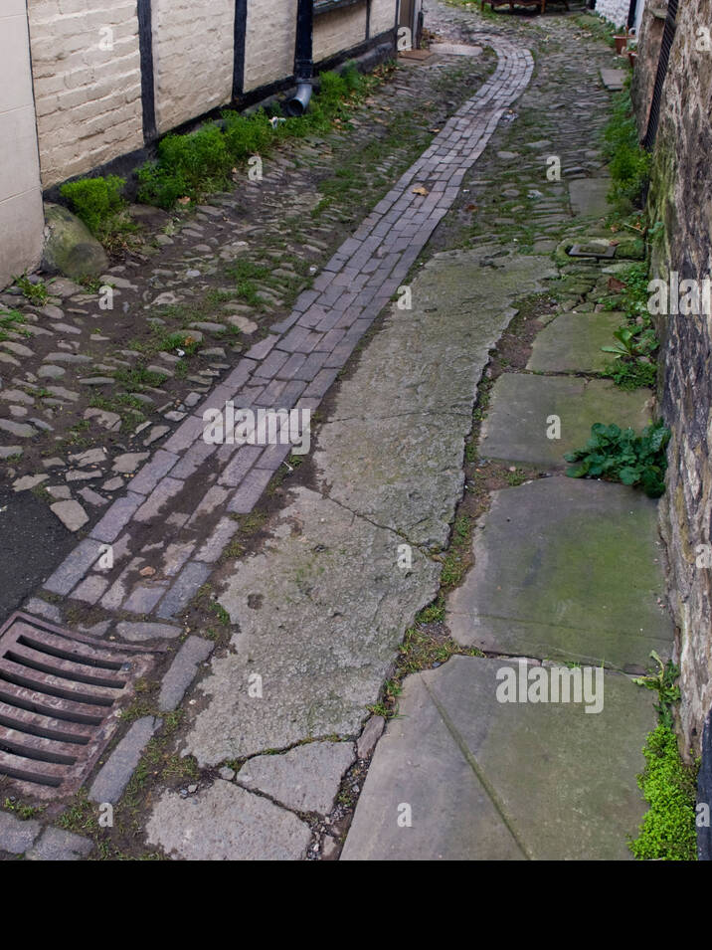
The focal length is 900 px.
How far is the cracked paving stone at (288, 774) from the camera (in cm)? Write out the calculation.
Endpoints: (236, 778), (342, 778)
Real span ≈ 36.3 cm
Span in pixels = 342 - 236 = 106 px
Distance from the camera = focal length × real span / span in pixels = 900 × 36.3 / 106 = 308.2 cm
